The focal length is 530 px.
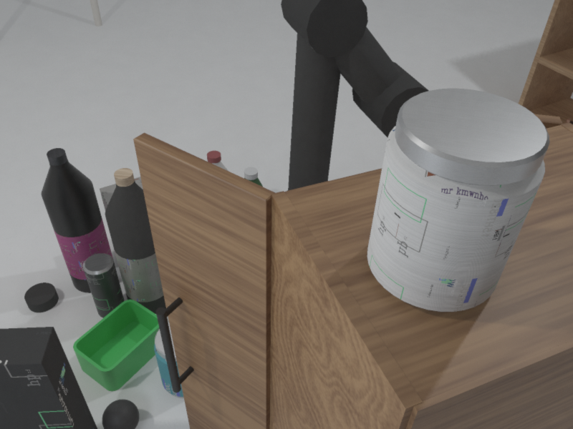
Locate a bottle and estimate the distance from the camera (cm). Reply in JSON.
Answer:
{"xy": [134, 242], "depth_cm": 89.6}

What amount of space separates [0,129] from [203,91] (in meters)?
0.607

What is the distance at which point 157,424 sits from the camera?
0.859 m

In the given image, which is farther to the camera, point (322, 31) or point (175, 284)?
point (322, 31)

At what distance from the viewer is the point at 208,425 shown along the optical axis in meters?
0.783

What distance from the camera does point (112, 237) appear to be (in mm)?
911

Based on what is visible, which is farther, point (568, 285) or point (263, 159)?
point (263, 159)

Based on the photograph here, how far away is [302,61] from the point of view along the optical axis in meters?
0.828

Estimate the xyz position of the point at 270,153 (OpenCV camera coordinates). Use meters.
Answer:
(-0.045, -0.169, 1.454)

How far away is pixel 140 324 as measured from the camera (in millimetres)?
1005

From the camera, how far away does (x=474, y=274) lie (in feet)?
1.022

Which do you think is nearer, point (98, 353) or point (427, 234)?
point (427, 234)

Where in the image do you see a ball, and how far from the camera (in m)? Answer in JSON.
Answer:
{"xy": [120, 415], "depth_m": 0.812}

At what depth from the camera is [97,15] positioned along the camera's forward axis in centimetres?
206.8

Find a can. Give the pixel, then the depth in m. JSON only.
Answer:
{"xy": [103, 282], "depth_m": 0.946}

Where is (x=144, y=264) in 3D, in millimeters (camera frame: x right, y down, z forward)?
(-253, 90, 936)

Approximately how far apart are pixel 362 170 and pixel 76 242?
0.751m

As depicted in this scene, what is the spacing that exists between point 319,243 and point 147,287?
0.663m

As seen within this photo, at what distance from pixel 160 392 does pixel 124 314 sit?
0.546 feet

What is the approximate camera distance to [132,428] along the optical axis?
82.2 cm
